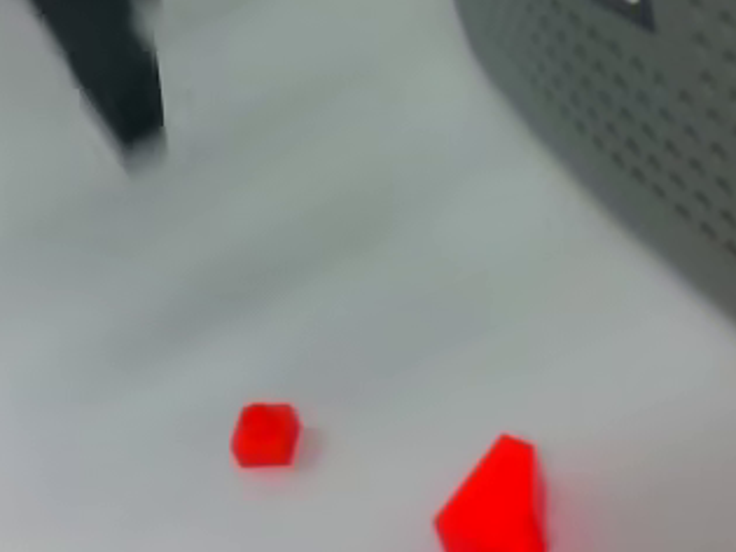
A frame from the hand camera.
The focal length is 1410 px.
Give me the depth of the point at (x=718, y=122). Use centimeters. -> 33.5 centimeters
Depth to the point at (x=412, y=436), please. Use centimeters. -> 39.7 centimeters
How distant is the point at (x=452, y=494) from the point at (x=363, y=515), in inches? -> 1.0 inches
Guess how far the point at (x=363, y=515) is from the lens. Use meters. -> 0.381 meters
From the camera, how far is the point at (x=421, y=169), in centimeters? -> 48.4 centimeters
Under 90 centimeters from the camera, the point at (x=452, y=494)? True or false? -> true
